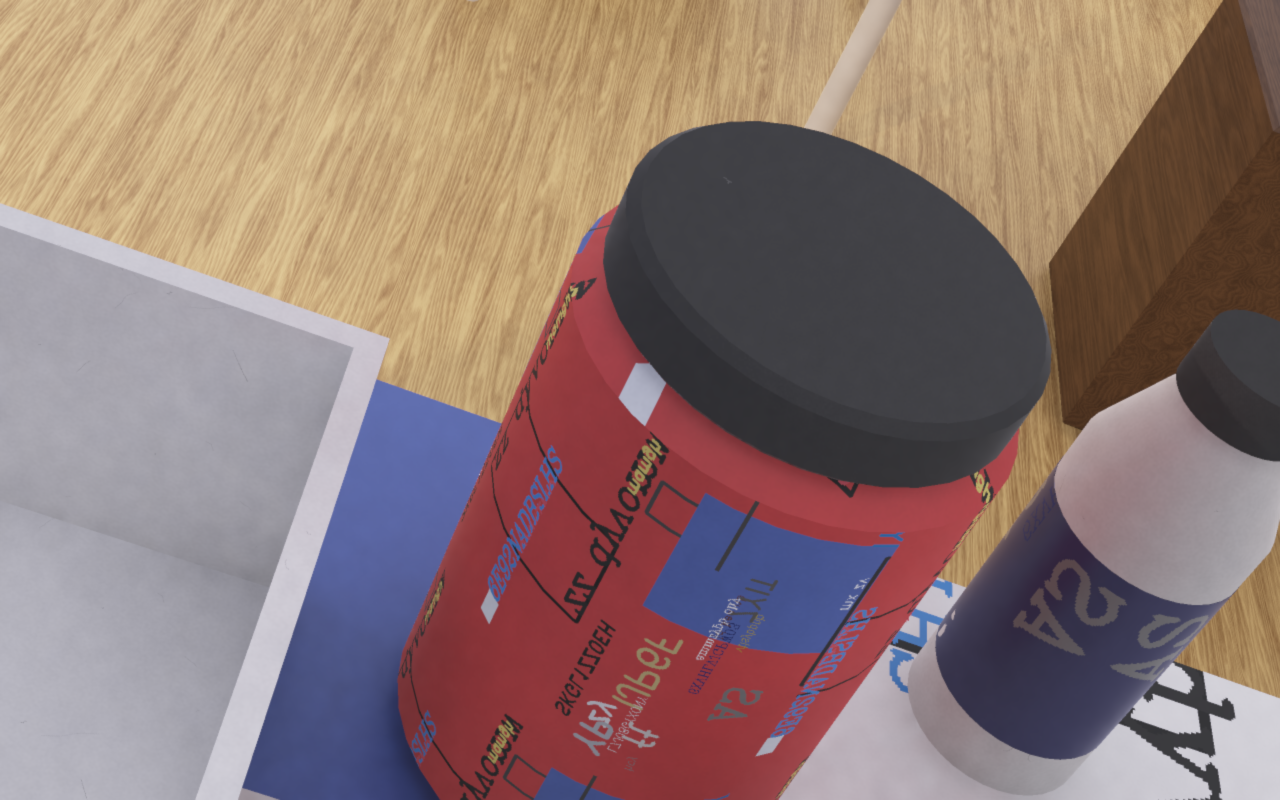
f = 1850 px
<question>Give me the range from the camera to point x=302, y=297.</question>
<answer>1461 mm</answer>
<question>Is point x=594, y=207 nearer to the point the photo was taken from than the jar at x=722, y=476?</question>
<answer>no</answer>
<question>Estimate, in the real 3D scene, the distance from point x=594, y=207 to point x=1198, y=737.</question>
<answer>1260 mm</answer>
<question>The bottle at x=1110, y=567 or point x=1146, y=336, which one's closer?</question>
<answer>the bottle at x=1110, y=567</answer>
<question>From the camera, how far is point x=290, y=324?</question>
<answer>343 mm</answer>
